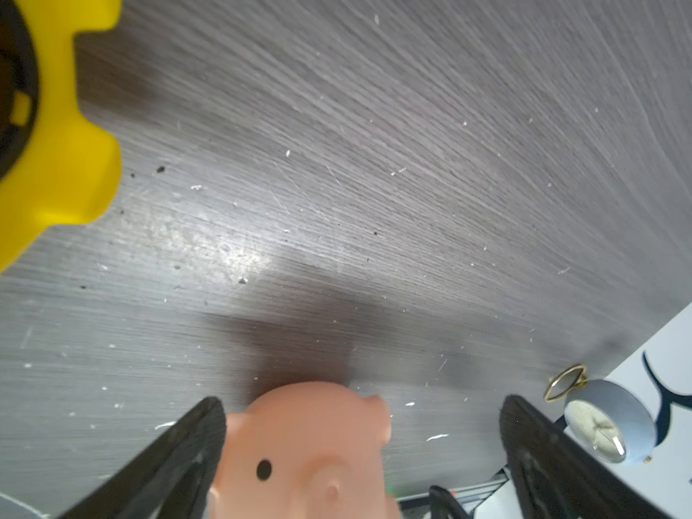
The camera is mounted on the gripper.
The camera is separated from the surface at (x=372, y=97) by 13.0 cm.
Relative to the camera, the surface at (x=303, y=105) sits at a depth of 12.4 cm.
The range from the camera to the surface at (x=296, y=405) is 17.9 cm.
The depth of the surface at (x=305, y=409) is 17.7 cm.
